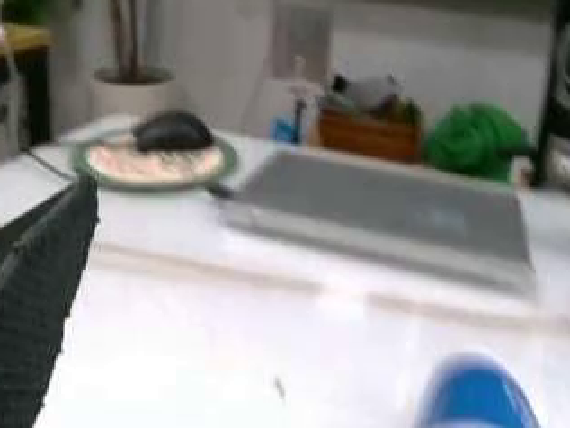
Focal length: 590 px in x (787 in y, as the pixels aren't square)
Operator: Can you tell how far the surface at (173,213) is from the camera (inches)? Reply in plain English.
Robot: The surface at (173,213) lies at roughly 25.2 in from the camera.
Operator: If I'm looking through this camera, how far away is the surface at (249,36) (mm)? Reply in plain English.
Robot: The distance between the lens and the surface at (249,36) is 2542 mm.
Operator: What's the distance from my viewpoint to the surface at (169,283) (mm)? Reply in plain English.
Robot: Seen from the camera, the surface at (169,283) lies at a depth of 516 mm.
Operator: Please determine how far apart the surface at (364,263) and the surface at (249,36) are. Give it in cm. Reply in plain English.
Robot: The surface at (364,263) and the surface at (249,36) sit about 208.1 cm from each other.
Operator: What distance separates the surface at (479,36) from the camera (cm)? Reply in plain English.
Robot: In this image, the depth of the surface at (479,36) is roughly 225.6 cm.
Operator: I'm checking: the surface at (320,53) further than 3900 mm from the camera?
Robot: no
